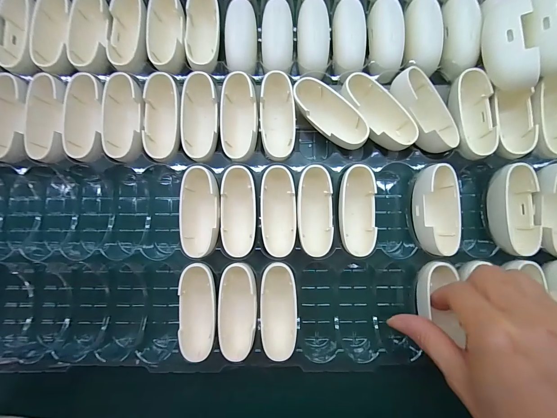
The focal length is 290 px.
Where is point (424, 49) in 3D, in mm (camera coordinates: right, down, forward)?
(121, -132, 237)

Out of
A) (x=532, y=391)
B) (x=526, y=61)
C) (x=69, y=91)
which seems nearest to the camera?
(x=532, y=391)

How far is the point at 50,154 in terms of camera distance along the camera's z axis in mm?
223

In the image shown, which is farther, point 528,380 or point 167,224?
point 167,224

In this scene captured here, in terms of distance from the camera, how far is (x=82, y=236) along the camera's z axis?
0.802 ft

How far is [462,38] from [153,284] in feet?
1.06

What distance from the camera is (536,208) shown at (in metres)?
0.22

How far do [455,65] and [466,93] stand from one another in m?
0.02

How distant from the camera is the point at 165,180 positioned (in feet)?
0.81

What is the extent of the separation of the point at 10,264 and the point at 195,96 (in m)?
0.20

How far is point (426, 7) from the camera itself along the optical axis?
23.3cm

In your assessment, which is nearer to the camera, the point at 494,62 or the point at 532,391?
the point at 532,391

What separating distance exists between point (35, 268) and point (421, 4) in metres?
0.39

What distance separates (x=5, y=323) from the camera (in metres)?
0.24

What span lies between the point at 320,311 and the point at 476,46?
0.25 meters

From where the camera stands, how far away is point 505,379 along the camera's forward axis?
0.14 metres

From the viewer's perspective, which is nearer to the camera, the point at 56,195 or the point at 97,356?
the point at 97,356

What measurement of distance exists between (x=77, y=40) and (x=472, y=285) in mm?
357

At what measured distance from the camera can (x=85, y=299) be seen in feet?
0.79

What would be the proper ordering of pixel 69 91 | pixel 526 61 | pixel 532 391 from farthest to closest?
pixel 69 91
pixel 526 61
pixel 532 391

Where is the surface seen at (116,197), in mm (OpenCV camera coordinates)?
(-139, -9, 246)

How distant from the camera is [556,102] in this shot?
0.762 feet

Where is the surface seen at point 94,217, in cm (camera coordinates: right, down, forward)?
(-15.9, 0.7, 24.7)
